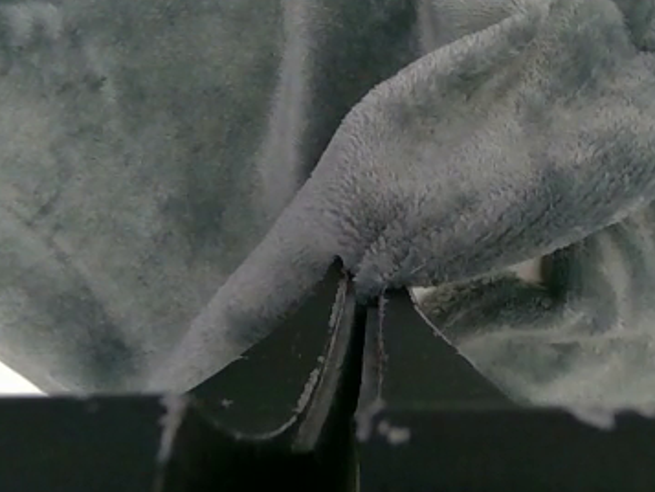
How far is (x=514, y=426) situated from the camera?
3.3cm

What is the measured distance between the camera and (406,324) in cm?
10.3

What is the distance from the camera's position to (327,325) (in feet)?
0.34

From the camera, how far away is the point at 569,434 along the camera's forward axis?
32mm

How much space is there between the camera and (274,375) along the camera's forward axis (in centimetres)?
8.7

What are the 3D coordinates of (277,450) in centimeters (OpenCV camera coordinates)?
(-0.3, 1.2, 4.3)

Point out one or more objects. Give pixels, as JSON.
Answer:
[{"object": "pillowcase", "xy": [366, 68]}]

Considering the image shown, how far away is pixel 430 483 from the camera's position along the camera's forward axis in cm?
3.2

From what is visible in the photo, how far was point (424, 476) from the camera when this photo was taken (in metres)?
0.03

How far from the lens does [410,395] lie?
79mm
